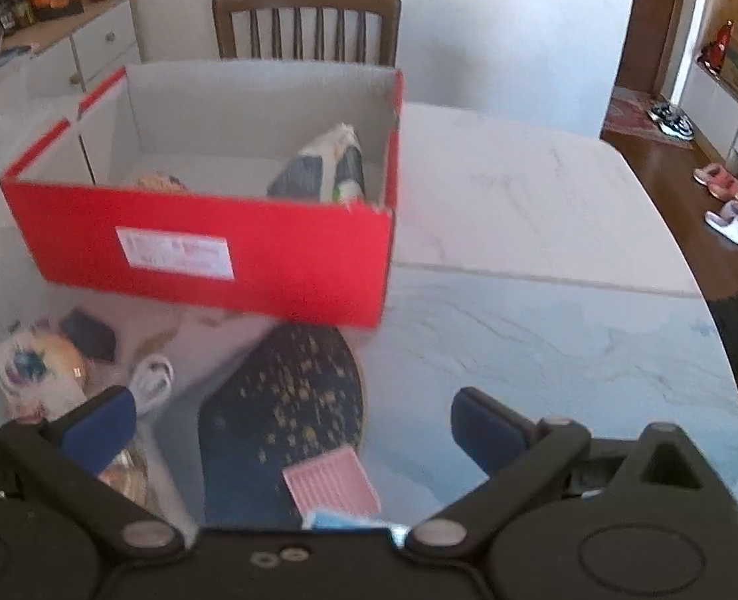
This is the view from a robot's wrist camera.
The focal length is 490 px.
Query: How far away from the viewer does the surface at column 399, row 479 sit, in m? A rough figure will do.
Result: 0.28 m
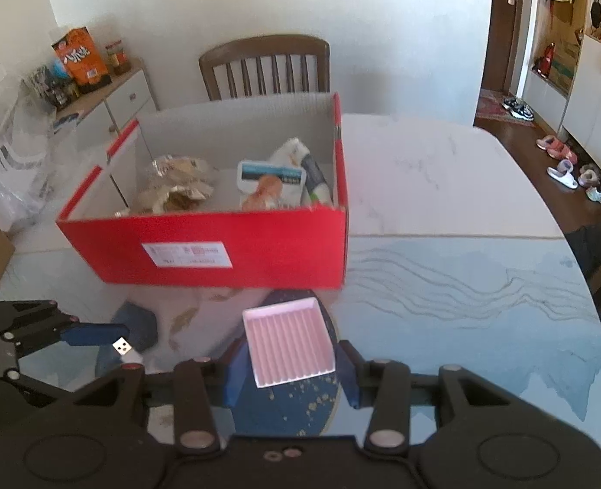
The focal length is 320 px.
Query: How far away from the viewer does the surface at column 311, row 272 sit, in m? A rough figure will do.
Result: 0.29 m
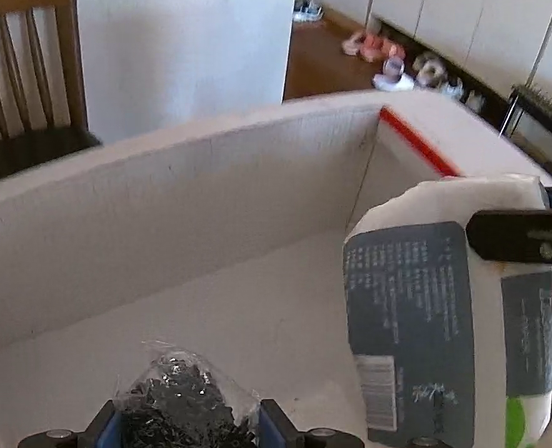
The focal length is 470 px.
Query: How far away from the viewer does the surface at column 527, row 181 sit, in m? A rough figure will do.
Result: 0.15 m
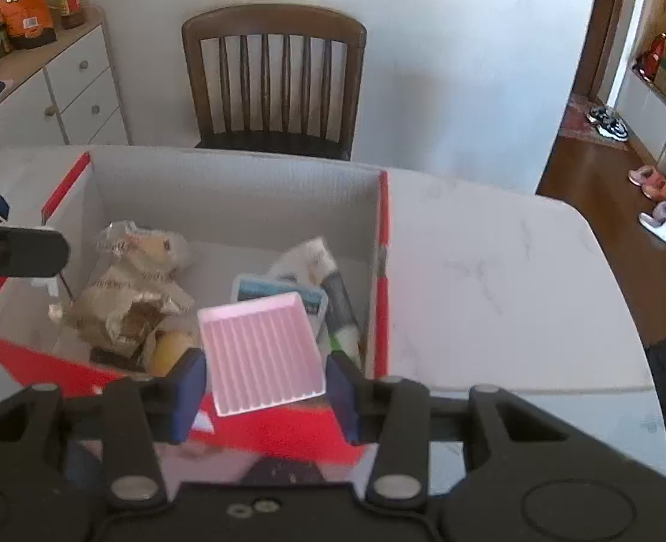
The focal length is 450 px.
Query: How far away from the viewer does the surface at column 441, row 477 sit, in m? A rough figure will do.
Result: 0.30 m
